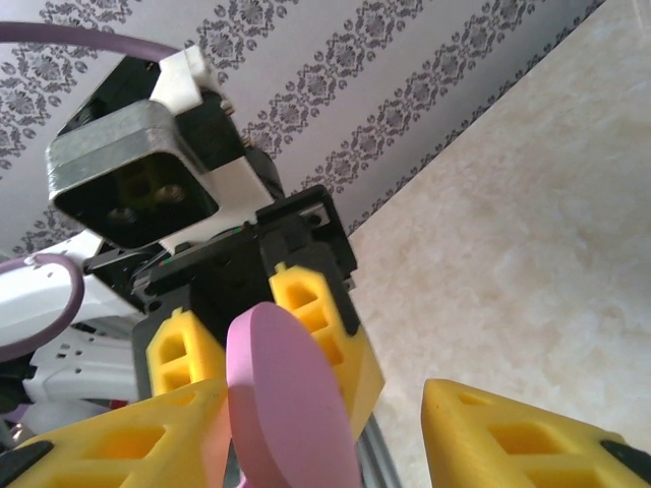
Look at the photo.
- What is the distance between pixel x=121, y=168 and pixel x=114, y=420, measured point to point?
[A] 7.5 cm
[B] 4.1 cm
[C] 13.8 cm
- A
- What is the distance between pixel x=382, y=360 and pixel x=52, y=107, measured point to point?
[A] 104.4 cm
[B] 55.2 cm
- B
- What is the distance between pixel x=538, y=123 and pixel x=151, y=209, measured point to point?
[A] 98.2 cm
[B] 170.4 cm
[C] 295.8 cm
[D] 56.5 cm
- D
- How far into the scene is pixel x=52, y=107, counting from the camera?
[A] 243.6 cm
[B] 113.9 cm
[C] 53.2 cm
[D] 521.0 cm
- C
- Find the distance between pixel x=151, y=209 and the camera.
[A] 6.6 cm
[B] 13.5 cm
[C] 3.2 cm
[D] 1.6 cm
- B
- depth of pixel x=114, y=420
[A] 22.1 cm
[B] 7.1 cm
[C] 12.5 cm
- B
- Depth reading at pixel x=538, y=123?
[A] 5.9 cm
[B] 12.5 cm
[C] 26.1 cm
[D] 54.7 cm
- D
